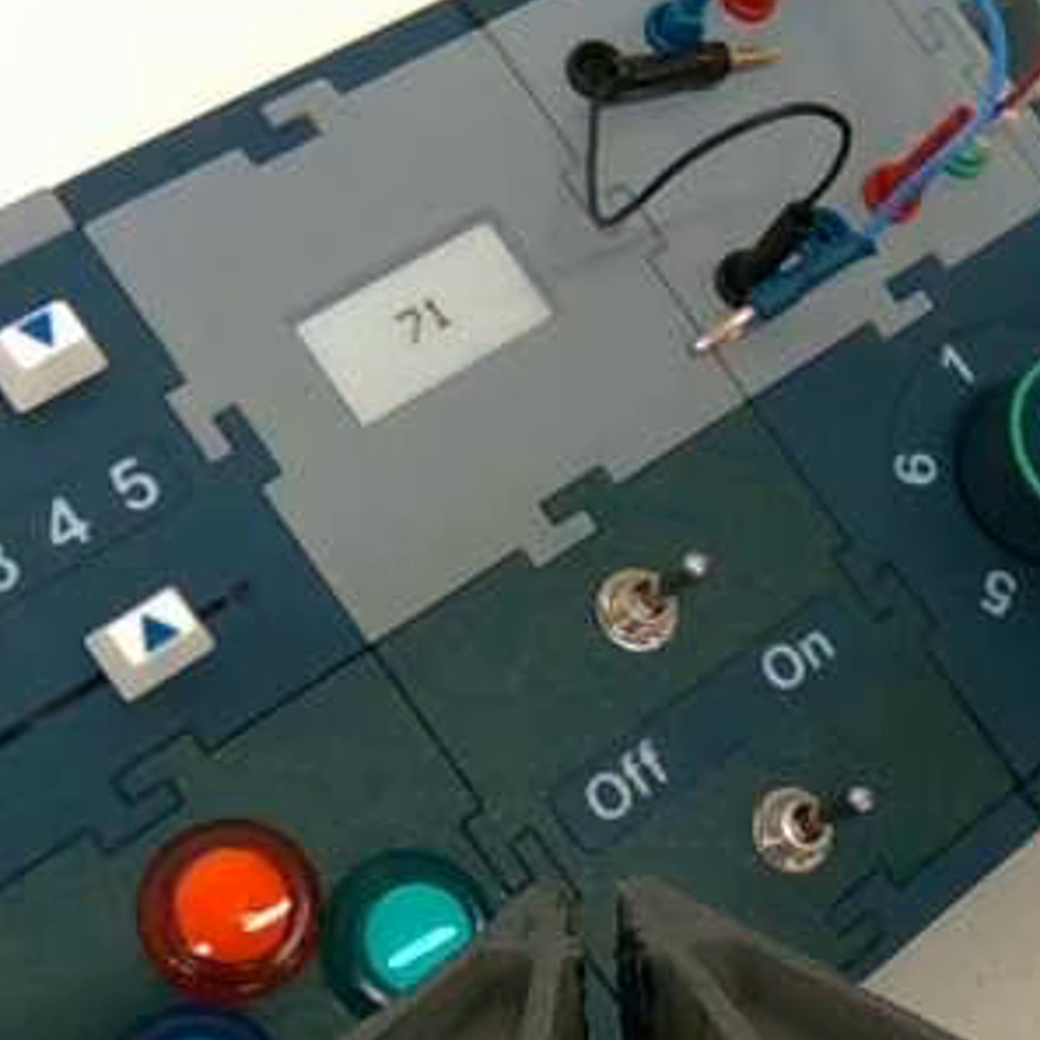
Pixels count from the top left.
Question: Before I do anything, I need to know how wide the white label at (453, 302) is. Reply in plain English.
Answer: About 25 mm, judging by the image.

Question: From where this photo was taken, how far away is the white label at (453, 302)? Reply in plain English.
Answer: Approximately 314 mm.

